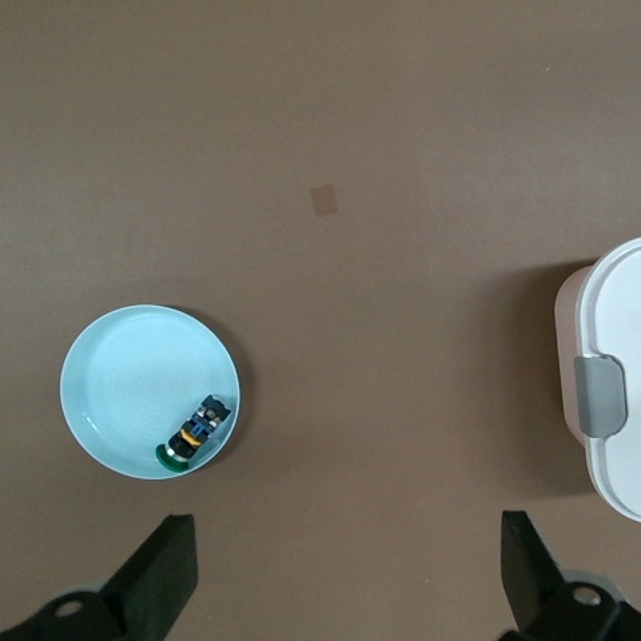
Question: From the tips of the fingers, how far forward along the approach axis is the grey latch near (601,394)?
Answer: Approximately 23.7 centimeters

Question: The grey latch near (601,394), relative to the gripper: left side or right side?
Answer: Right

